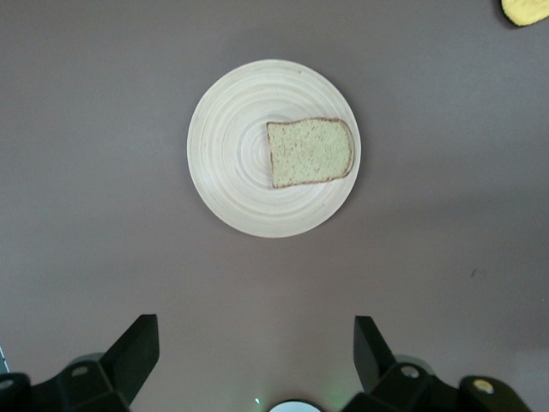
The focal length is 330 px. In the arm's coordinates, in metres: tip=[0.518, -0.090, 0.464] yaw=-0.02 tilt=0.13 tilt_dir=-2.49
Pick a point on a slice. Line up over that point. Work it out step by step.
Slice: pixel (311, 149)
Going straight down, the gripper lands at: (296, 202)
Error right in the picture ≈ 0.027 m
Error up in the picture ≈ 0.093 m
Picture right, in the arm's axes = (cos(yaw), sin(yaw)) = (cos(-0.02), sin(-0.02)) = (1.000, -0.020)
Picture up, in the arm's axes = (-sin(yaw), cos(yaw)) = (0.020, 1.000)
Move = error right × picture right + error up × picture up = 0.027 × (1.000, -0.020) + 0.093 × (0.020, 1.000) = (0.029, 0.092) m
Goal = tip + move = (0.518, -0.090) + (0.029, 0.092) = (0.547, 0.002) m
Distance to move = √(0.029² + 0.092²) = 0.096 m
Already lined up (within 0.02 m)? 0.096 ≥ 0.02, so no
